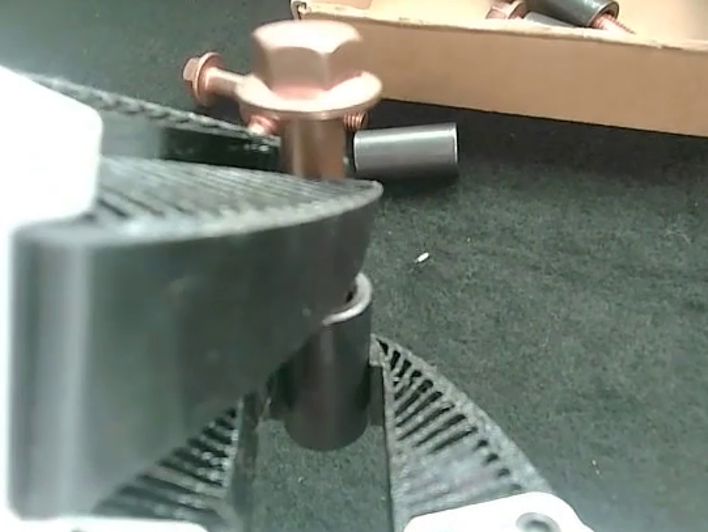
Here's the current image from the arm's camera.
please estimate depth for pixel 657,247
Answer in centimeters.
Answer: 18.2
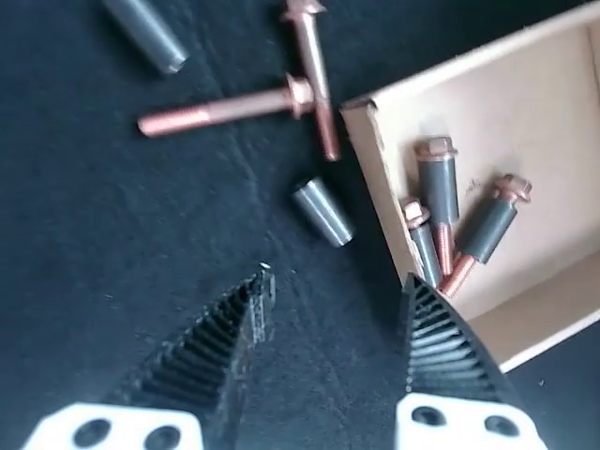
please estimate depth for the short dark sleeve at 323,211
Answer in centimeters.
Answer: 20.5
